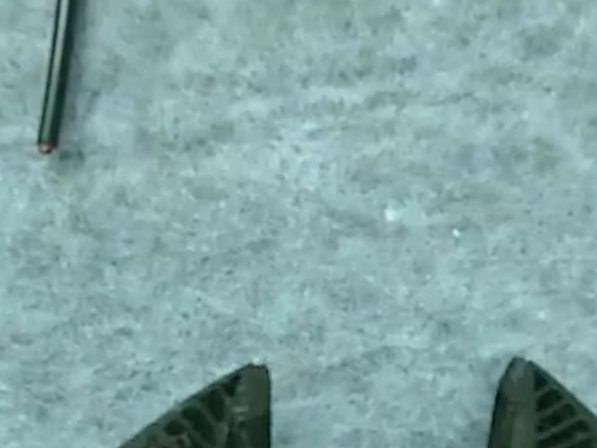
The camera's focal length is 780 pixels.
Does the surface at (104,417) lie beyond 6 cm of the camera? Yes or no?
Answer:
Yes.
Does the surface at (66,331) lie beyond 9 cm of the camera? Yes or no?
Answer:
Yes.
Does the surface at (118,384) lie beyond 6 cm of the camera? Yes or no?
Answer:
Yes.
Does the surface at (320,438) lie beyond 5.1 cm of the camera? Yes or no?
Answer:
Yes.
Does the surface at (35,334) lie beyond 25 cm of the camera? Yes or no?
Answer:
No.
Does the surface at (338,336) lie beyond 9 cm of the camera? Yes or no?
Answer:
Yes.
